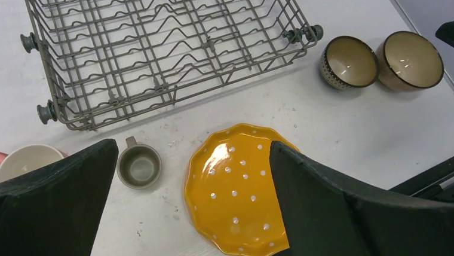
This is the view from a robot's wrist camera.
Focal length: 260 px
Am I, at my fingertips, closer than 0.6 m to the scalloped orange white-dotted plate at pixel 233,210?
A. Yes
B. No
A
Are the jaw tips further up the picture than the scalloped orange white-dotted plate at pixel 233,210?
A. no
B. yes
B
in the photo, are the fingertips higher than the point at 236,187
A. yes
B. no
A
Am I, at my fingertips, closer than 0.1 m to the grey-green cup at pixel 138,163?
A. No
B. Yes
A
